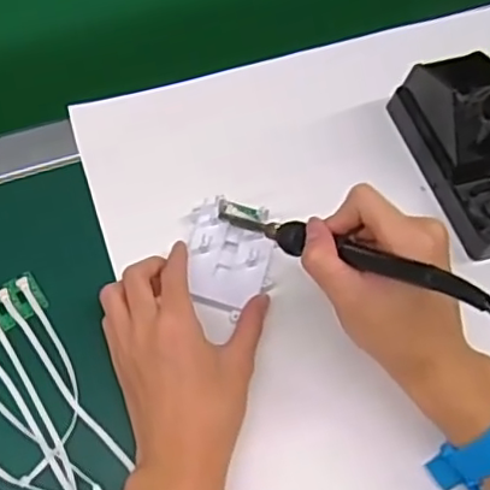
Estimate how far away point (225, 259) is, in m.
0.488
